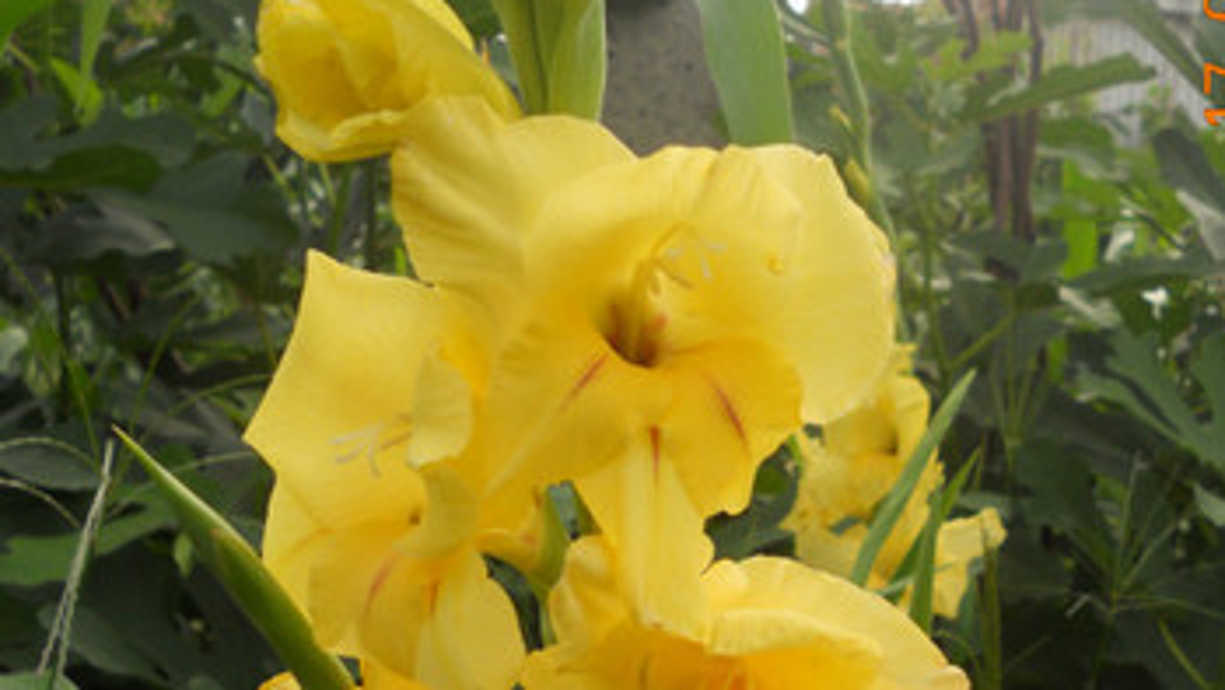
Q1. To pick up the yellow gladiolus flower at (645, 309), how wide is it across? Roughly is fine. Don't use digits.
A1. eleven centimetres

